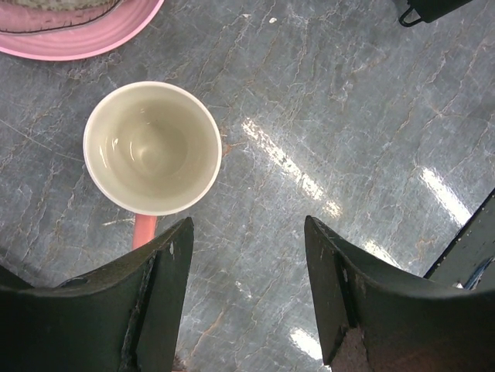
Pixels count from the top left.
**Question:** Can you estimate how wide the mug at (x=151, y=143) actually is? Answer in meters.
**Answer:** About 0.08 meters, judging by the image.

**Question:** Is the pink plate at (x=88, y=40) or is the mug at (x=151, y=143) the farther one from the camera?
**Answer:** The mug, I'd say.

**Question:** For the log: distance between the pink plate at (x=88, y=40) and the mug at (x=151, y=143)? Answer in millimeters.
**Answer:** That's roughly 95 millimeters.

